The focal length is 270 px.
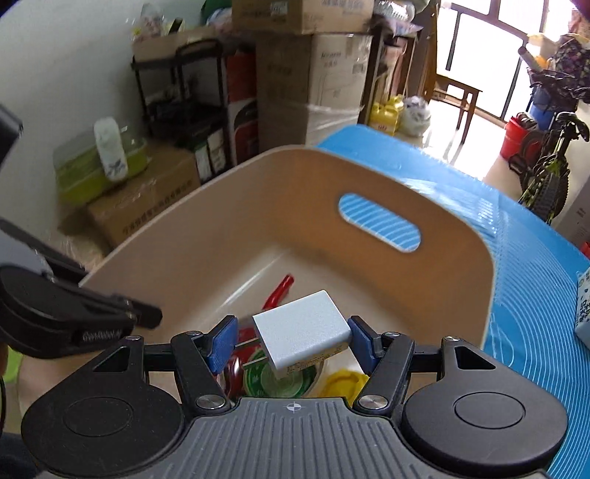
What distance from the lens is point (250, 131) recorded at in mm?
1039

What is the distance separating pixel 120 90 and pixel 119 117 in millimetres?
114

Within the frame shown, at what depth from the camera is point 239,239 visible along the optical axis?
248 millimetres

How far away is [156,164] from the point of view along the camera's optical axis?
0.809 meters

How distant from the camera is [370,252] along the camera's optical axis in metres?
0.257

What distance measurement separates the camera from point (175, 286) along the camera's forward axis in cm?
20.7

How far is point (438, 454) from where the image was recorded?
1.50 inches

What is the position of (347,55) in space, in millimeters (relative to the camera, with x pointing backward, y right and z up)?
(-770, 187, 723)

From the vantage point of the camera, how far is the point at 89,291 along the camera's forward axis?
5.12 inches

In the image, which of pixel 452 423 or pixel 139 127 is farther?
pixel 139 127

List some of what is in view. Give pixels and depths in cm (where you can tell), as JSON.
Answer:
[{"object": "bin", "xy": [457, 228], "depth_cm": 18.4}, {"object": "white plug adapter", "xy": [302, 331], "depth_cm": 12.2}, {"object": "bicycle", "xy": [549, 162]}, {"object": "green tin", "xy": [273, 380]}]

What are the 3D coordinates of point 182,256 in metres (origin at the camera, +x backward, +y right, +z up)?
(-0.200, -0.086, 0.002)

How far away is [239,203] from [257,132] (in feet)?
3.215

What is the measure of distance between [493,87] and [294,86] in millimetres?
2609

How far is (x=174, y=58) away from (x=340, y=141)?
1.936 ft

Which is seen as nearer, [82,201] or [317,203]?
[317,203]

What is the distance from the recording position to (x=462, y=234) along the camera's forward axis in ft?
0.597

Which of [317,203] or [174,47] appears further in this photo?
[174,47]
